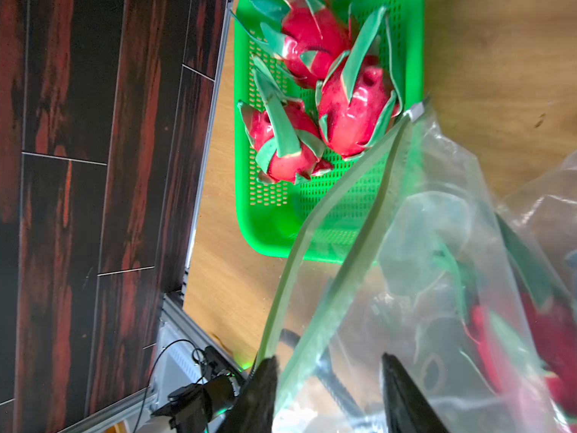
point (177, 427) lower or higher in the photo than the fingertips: lower
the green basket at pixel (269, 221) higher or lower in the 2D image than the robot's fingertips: higher
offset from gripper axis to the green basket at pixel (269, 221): left by 8.5 cm, down by 8.5 cm
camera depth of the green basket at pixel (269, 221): 39.9 cm
